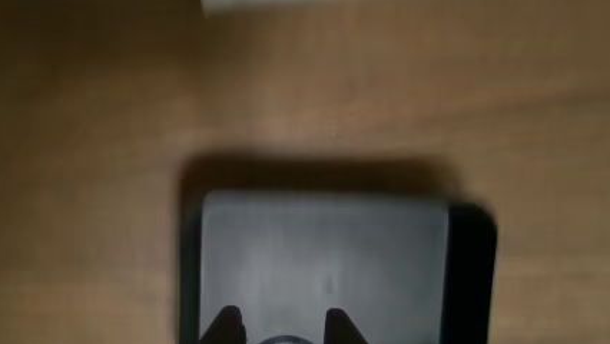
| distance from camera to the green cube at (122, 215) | green cube not found |
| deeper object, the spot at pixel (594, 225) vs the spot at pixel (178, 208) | the spot at pixel (594, 225) |
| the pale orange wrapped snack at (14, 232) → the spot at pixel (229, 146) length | not in frame |
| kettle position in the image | not in the image |
